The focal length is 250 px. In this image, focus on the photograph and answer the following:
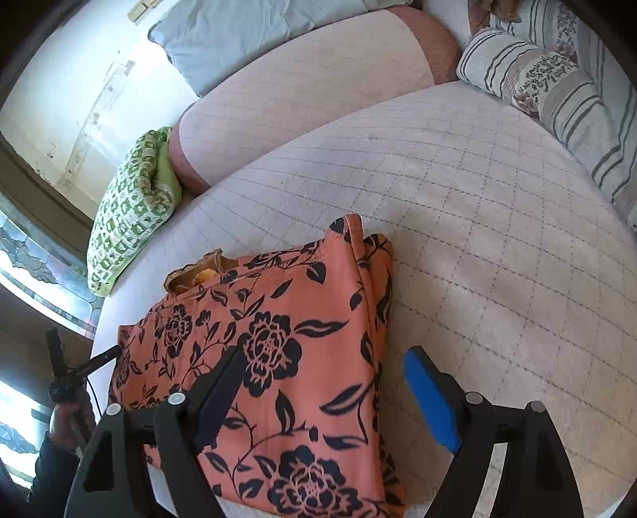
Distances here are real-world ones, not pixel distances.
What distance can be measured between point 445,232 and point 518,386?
0.453 ft

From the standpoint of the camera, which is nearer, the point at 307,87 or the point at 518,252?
the point at 518,252

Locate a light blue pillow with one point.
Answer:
(247, 36)

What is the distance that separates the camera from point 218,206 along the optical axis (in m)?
0.439

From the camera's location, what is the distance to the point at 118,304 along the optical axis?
0.497 metres

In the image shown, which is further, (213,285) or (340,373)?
(213,285)

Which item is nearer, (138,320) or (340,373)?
(340,373)

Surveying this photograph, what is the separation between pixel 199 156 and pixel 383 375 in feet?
1.997

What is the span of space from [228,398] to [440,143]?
0.327 m

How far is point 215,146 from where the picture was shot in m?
0.481

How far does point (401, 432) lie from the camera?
0.453 feet

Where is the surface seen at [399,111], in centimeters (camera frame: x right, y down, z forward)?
(13.1, -28.5, 33.4)

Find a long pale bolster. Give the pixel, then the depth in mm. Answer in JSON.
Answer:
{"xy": [303, 96], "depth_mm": 394}

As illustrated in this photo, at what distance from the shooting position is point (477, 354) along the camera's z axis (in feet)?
0.434

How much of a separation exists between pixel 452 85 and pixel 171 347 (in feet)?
2.097

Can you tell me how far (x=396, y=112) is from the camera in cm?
33.4

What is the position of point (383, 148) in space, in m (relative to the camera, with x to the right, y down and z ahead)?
(0.084, -0.178, 0.295)

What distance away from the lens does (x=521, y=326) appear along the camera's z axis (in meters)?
0.123

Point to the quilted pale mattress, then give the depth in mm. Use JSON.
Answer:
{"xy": [477, 223], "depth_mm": 178}

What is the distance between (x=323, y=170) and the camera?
33.0 centimetres
